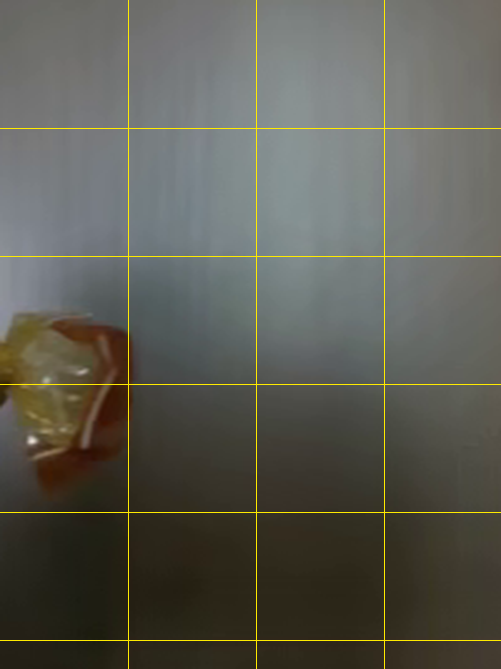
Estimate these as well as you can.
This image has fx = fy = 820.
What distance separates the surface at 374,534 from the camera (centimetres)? roughly 15.4 centimeters
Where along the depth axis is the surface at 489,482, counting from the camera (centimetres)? roughly 15.4 centimeters
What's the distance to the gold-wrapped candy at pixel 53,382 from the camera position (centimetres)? roughly 8.7 centimeters
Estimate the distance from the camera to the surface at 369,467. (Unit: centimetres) roughly 15.6 centimeters
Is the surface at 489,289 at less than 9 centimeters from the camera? nope
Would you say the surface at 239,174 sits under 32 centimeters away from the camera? yep
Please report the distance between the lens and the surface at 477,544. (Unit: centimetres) roughly 15.3 centimeters
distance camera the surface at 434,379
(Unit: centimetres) roughly 15.6 centimeters
